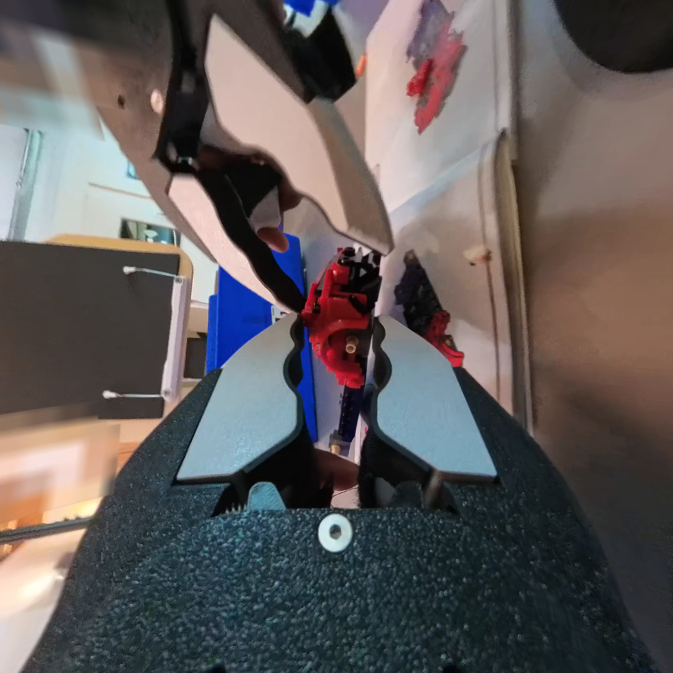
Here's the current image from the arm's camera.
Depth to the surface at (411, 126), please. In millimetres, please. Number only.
190
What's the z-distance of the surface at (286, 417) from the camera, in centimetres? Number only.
7.6
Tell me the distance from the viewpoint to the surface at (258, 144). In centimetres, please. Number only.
10.5
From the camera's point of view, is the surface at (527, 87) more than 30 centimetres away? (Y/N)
N.
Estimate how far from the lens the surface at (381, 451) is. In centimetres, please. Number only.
7.1
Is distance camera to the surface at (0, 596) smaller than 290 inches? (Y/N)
Y.
